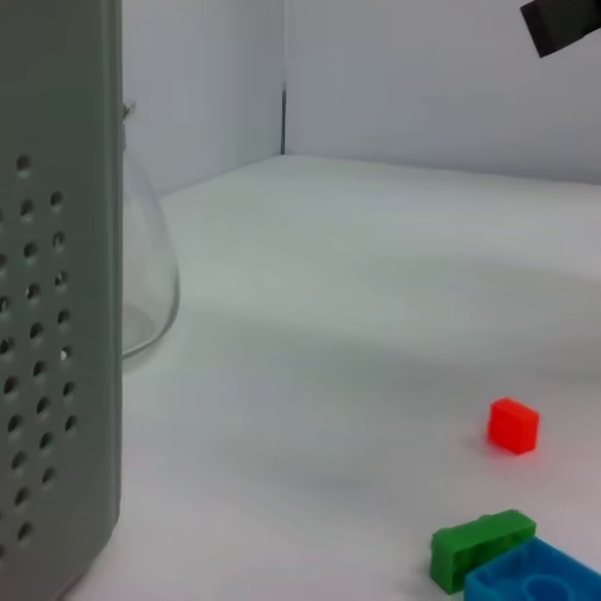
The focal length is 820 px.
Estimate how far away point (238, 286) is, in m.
0.49
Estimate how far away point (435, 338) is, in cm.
41.6
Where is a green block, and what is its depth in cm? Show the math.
Location: (476, 543)
Edge pixels: (431, 573), (517, 511)
Apparent span = sqrt((517 - 431)**2 + (573 - 511)**2) = 106 px
True span ~ 3.3 cm
Depth = focal length * true span / apparent span = 820 * 3.3 / 106 = 25.5 cm
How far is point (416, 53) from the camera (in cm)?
77.9
